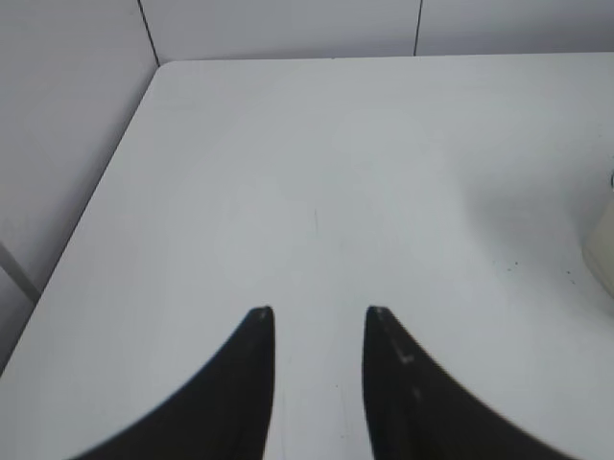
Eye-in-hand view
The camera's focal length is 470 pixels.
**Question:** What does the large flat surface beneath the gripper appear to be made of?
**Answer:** It appears to be made of smooth plastic or laminate.

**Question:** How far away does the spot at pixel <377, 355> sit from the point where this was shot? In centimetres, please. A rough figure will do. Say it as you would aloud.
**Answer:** Ten centimetres.

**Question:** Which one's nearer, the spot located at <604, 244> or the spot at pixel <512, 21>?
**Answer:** The spot located at <604, 244>.

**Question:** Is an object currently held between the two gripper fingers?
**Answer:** No, nothing is held.

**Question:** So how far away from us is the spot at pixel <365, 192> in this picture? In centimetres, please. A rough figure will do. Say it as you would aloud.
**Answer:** Fifty centimetres.

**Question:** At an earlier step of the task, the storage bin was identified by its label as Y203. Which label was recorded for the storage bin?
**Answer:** Y203

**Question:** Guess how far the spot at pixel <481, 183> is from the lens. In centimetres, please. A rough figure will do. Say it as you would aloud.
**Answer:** Fifty centimetres.

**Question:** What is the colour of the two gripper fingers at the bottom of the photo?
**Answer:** Black

